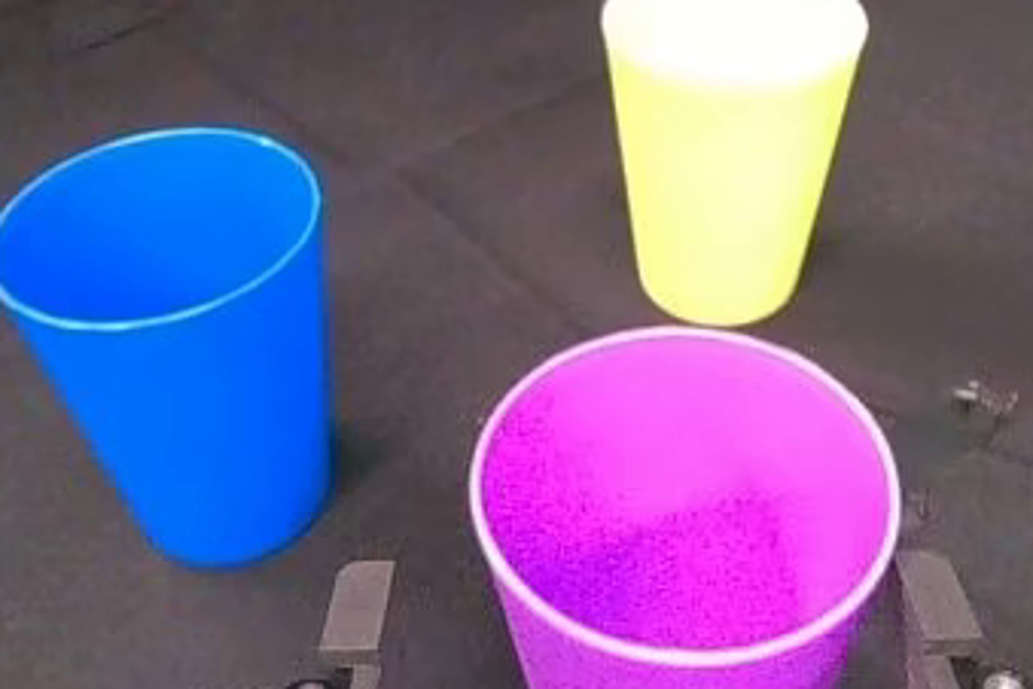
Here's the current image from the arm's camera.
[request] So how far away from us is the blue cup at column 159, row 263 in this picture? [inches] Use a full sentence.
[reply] The blue cup at column 159, row 263 has a depth from the camera of 10.7 in.
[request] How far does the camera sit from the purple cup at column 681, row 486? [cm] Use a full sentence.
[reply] Looking through the camera, the purple cup at column 681, row 486 is about 22.1 cm away.
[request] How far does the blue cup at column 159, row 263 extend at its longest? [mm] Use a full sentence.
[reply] The longest visible dimension of the blue cup at column 159, row 263 is 92 mm.
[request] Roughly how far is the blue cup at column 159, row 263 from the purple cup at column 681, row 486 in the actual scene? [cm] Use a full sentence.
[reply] distance from the blue cup at column 159, row 263 to the purple cup at column 681, row 486 is roughly 12.9 cm
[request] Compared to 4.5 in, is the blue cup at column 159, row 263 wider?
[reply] No
